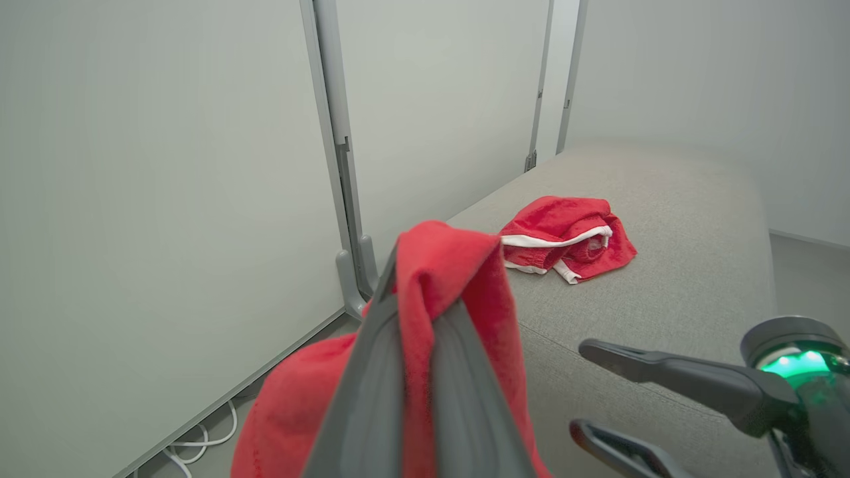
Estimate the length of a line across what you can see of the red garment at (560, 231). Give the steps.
Physical size ≈ 13.8 cm
Opposite edges: (547, 196), (579, 281)
Size in the image = √((579 - 547)² + (281 - 196)²) = 91 px
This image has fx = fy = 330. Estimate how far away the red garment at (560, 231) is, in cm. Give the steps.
Distance = focal length · physical size / size in the image = 330 · 13.8 / 91 = 50.0 cm
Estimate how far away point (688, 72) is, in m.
1.03
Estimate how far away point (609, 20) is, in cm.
113.1
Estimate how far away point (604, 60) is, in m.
1.20
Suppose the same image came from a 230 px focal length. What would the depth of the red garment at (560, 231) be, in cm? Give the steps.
Distance = focal length · physical size / size in the image = 230 · 13.8 / 91 = 34.9 cm
